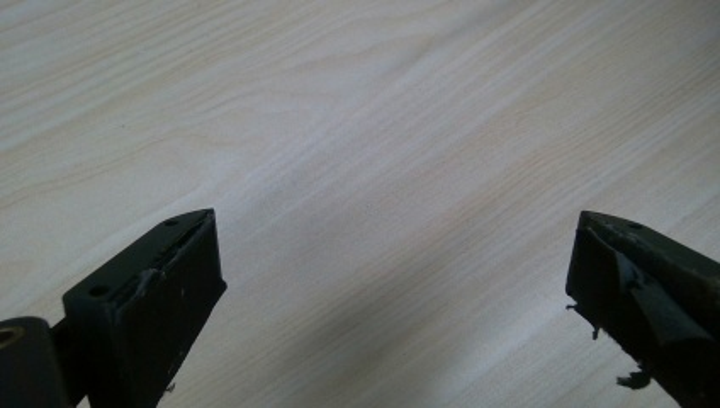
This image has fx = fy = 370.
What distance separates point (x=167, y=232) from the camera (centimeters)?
Measured from the camera, point (x=167, y=232) is 8.0 centimeters away.
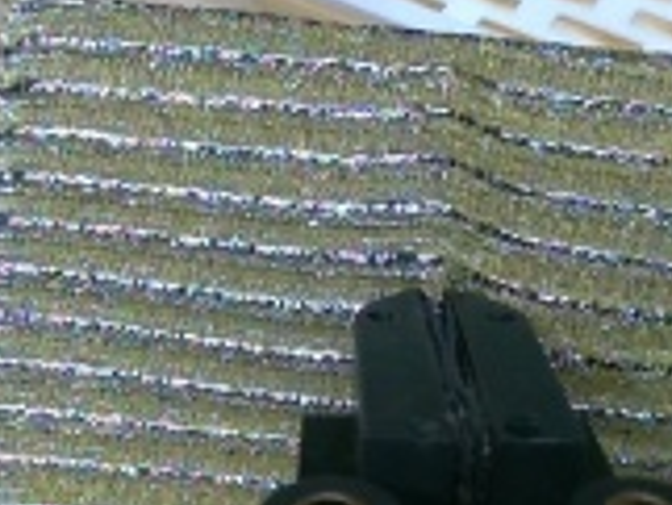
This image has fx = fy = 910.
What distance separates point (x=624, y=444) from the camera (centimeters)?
Measured from the camera, point (x=624, y=444) is 10.2 centimeters away.
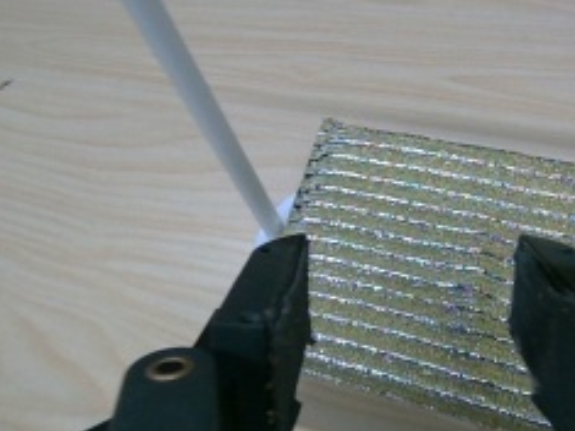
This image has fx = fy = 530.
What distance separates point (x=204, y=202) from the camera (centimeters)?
Measured from the camera, point (x=204, y=202) is 25.6 centimeters away.
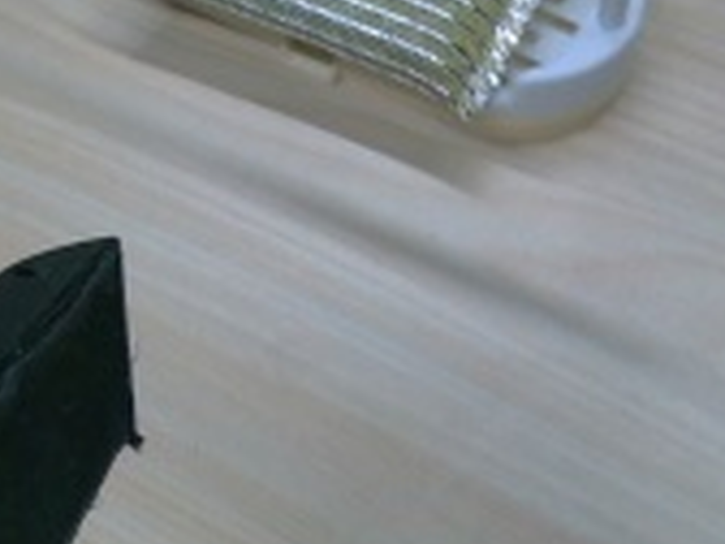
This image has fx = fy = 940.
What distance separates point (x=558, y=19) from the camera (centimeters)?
Measured from the camera, point (x=558, y=19) is 26.1 centimeters away.
